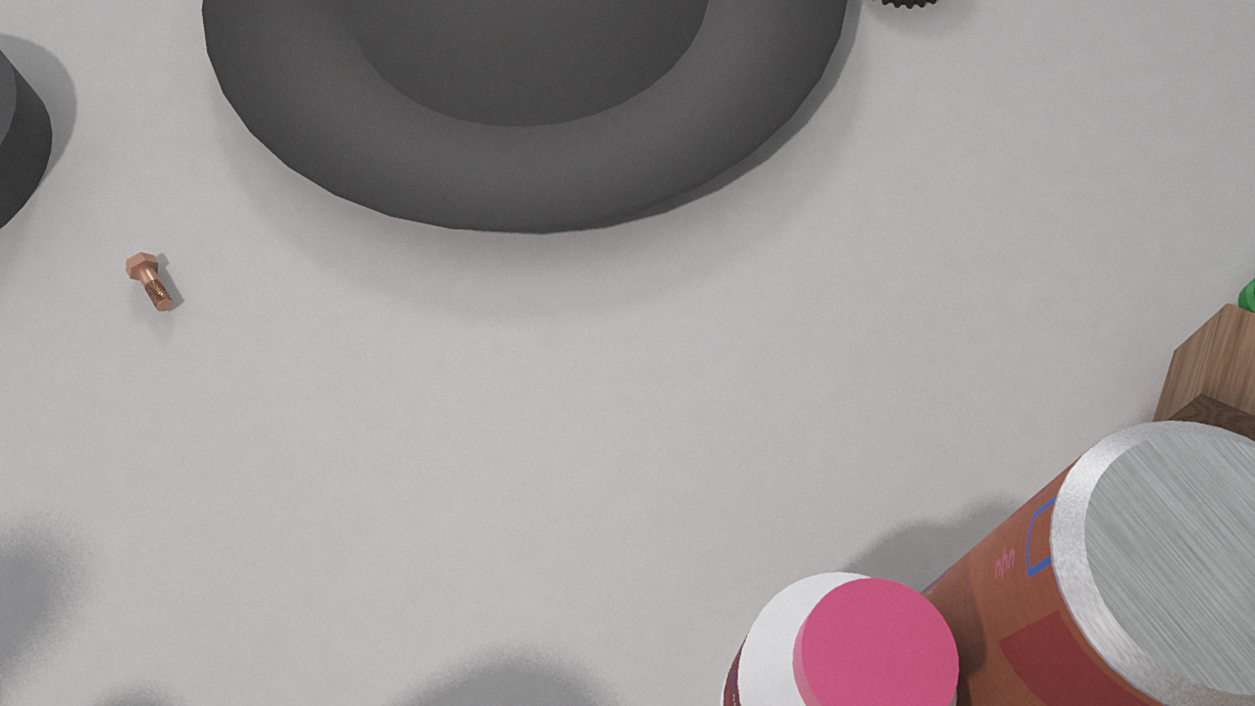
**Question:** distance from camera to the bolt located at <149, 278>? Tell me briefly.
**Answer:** About 34.2 cm.

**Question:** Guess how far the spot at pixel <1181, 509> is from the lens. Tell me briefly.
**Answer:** Maybe 17.0 cm.

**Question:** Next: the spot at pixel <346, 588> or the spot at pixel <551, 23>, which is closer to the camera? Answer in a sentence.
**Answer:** The spot at pixel <346, 588> is in front.

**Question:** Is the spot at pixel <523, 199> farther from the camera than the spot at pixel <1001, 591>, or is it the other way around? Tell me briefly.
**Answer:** The spot at pixel <523, 199>, by depth.

